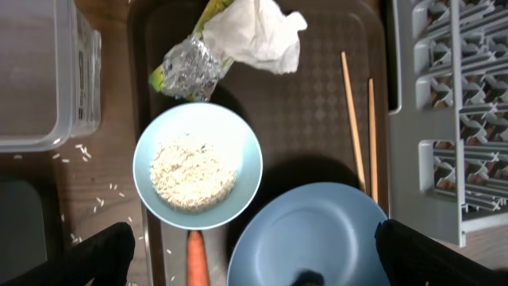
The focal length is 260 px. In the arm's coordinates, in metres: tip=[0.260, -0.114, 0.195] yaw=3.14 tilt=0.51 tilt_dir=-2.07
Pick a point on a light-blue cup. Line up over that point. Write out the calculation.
Light-blue cup: pixel (205, 120)
Where the gripper would land: (210, 172)
Offset right in the image ≈ -0.006 m
Offset up in the image ≈ 0.054 m
Image right, in the arm's axes = (cos(yaw), sin(yaw)) = (cos(3.14), sin(3.14)) = (-1.000, 0.002)
Image up, in the arm's axes = (-sin(yaw), cos(yaw)) = (-0.002, -1.000)
Move = offset right × image right + offset up × image up = -0.006 × (-1.000, 0.002) + 0.054 × (-0.002, -1.000) = (0.006, -0.054) m
New position = tip + move = (0.260, -0.114) + (0.006, -0.054) = (0.266, -0.168) m
Distance to move = √(0.006² + (-0.054)²) = 0.054 m
Already lined up (within 0.02 m)? 0.054 ≥ 0.02, so no
